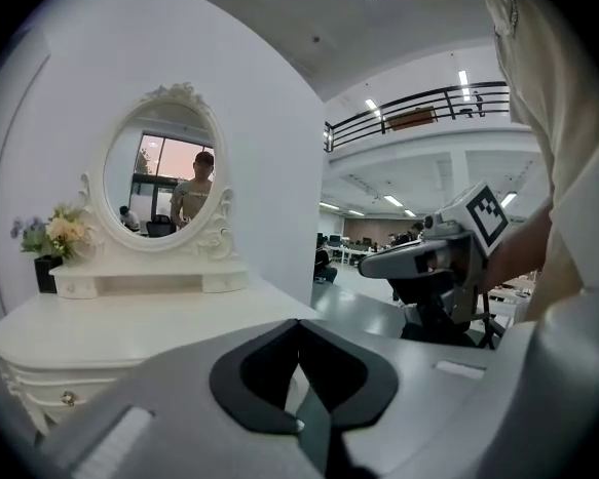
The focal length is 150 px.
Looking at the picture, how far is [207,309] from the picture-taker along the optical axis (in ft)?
1.40

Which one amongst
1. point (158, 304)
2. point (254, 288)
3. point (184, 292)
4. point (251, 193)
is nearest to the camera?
point (158, 304)

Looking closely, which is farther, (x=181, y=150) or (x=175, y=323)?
(x=181, y=150)

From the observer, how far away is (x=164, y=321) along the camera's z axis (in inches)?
12.31

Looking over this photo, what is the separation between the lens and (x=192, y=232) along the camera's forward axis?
0.57 m

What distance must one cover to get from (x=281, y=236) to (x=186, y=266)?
54.7 cm

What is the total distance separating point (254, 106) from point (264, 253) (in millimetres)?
876

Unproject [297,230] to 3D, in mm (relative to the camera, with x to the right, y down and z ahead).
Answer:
(-14, -62, 1026)

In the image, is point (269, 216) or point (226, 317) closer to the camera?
point (226, 317)

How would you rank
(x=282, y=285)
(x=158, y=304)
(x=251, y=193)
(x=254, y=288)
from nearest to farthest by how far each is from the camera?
1. (x=158, y=304)
2. (x=254, y=288)
3. (x=251, y=193)
4. (x=282, y=285)

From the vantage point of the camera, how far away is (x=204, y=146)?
1.963 feet

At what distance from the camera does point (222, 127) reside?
2.086 ft

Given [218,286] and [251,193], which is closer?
[218,286]

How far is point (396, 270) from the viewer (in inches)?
6.17

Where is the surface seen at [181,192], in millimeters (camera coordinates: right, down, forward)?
(-521, -213, 574)

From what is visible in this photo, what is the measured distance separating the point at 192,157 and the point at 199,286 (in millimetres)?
577

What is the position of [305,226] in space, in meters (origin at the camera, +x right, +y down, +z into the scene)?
(0.043, -0.094, 1.072)

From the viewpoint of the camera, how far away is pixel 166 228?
1.772 ft

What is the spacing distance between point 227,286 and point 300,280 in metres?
0.59

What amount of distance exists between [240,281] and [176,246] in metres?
0.31

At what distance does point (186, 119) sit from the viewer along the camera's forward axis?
52.1cm

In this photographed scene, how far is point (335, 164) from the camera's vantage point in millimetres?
3479

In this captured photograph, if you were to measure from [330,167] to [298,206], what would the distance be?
3154 millimetres
